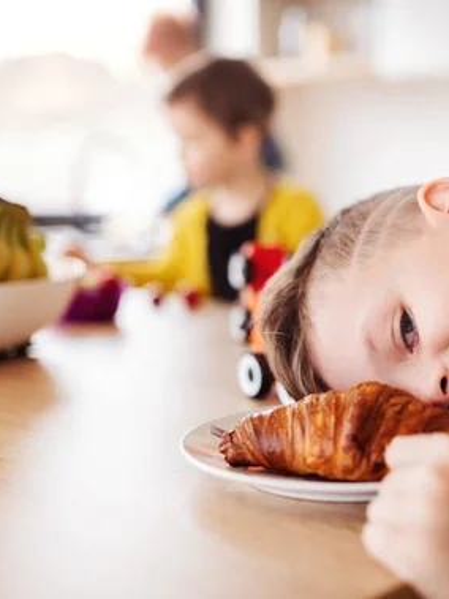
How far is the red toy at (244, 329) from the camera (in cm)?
114.5
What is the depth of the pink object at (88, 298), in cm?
129.7
